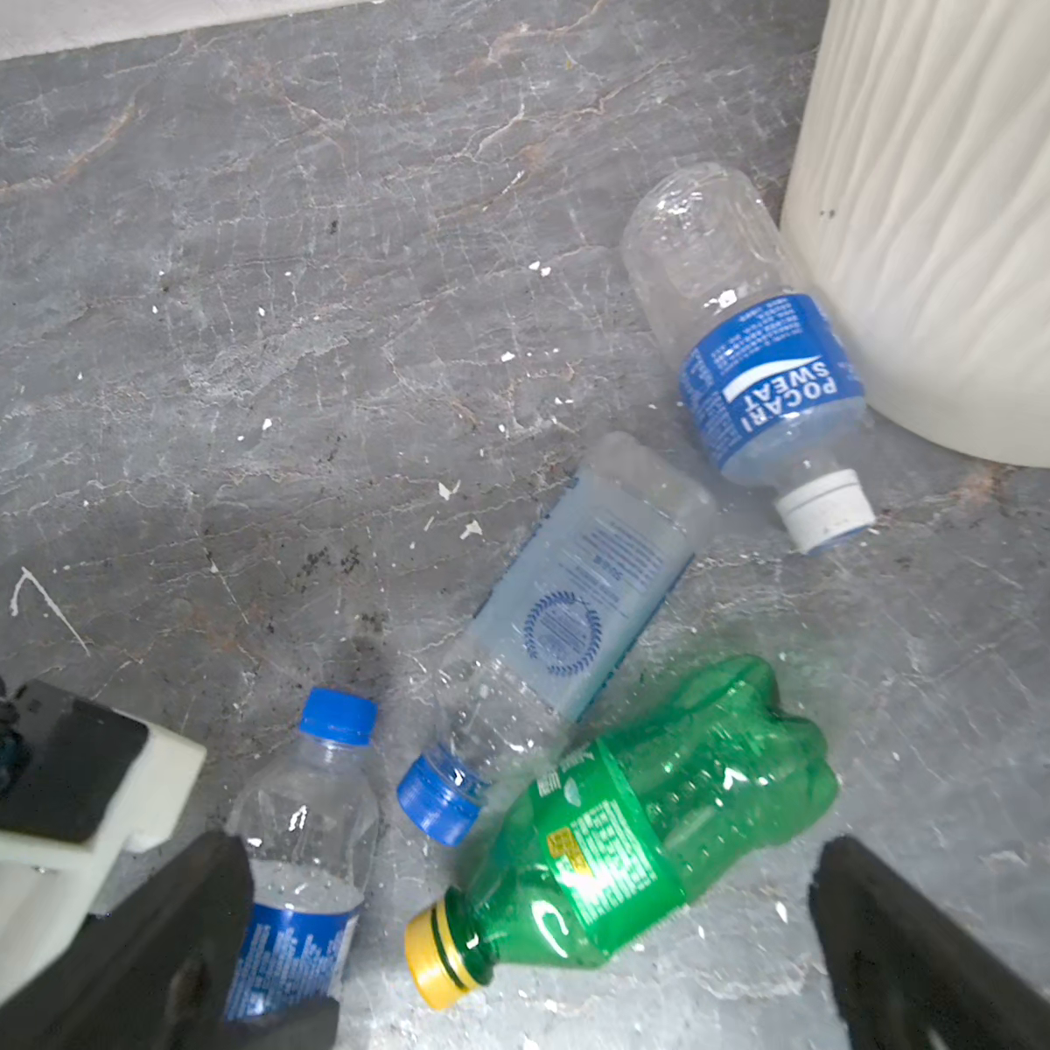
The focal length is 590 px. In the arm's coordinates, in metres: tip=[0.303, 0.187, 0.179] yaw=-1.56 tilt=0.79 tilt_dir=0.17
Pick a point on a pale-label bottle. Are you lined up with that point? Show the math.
Pale-label bottle: pixel (572, 618)
Where the gripper would land if lowered vertically: (578, 789)
Error right in the image ≈ 0.000 m
Error up in the image ≈ 0.055 m
Image right, in the arm's axes = (cos(yaw), sin(yaw)) = (cos(-1.56), sin(-1.56)) = (0.011, -1.000)
Image up, in the arm's axes = (-sin(yaw), cos(yaw)) = (1.000, 0.011)
Move = error right · image right + error up · image up = 0.000 · (0.011, -1.000) + 0.055 · (1.000, 0.011) = (0.055, 0.001) m
Target = tip + move = (0.303, 0.187) + (0.055, 0.001) = (0.358, 0.188) m
Length of the move = √(0.055² + 0.001²) = 0.055 m
Lined up (within 0.02 m)? 0.055 ≥ 0.02, so no
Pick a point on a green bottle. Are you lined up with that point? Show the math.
Green bottle: pixel (654, 818)
Where the gripper would land if lowered vertically: (578, 789)
Error right in the image ≈ 0.025 m
Error up in the image ≈ -0.008 m
Image right, in the arm's axes = (cos(yaw), sin(yaw)) = (cos(-1.56), sin(-1.56)) = (0.011, -1.000)
Image up, in the arm's axes = (-sin(yaw), cos(yaw)) = (1.000, 0.011)
Move = error right · image right + error up · image up = 0.025 · (0.011, -1.000) + (-0.008) · (1.000, 0.011) = (-0.008, -0.025) m
Target = tip + move = (0.303, 0.187) + (-0.008, -0.025) = (0.295, 0.162) m
Length of the move = √((-0.008)² + (-0.025)²) = 0.026 m
Lined up (within 0.02 m)? 0.026 ≥ 0.02, so no
